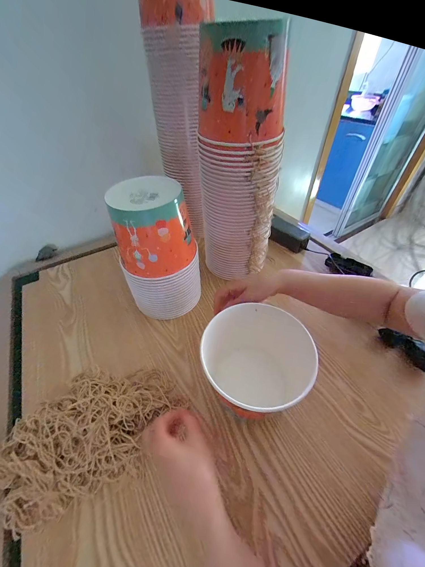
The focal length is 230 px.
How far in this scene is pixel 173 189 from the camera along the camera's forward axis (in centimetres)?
39.6

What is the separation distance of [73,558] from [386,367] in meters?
0.55

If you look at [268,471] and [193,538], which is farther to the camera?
[268,471]

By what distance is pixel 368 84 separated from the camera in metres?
1.92

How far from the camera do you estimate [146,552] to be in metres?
0.28

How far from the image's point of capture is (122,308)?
1.790ft

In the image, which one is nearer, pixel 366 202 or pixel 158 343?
pixel 158 343

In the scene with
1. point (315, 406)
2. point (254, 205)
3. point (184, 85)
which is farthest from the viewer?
point (184, 85)

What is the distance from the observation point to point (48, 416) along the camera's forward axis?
13.74 inches

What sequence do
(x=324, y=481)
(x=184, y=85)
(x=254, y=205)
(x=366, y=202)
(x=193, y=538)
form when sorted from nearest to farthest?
(x=193, y=538) < (x=324, y=481) < (x=254, y=205) < (x=184, y=85) < (x=366, y=202)

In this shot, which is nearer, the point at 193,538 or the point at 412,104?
the point at 193,538

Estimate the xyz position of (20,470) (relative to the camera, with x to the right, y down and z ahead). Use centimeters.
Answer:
(-26.4, 25.7, 31.2)

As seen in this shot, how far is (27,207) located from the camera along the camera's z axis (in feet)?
2.24

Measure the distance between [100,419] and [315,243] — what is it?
69.1 cm

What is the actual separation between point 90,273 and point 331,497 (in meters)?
0.67

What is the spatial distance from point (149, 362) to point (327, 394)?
1.112ft

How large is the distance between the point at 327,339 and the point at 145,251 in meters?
0.40

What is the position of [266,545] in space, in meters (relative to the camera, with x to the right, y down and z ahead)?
(0.067, 0.326, 0.283)

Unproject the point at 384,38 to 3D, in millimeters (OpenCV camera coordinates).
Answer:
(1265, -1799, 1665)

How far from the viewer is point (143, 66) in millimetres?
588

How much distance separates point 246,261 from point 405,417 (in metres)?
0.41

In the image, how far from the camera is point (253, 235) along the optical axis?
0.51 m

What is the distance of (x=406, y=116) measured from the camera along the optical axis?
156.7cm
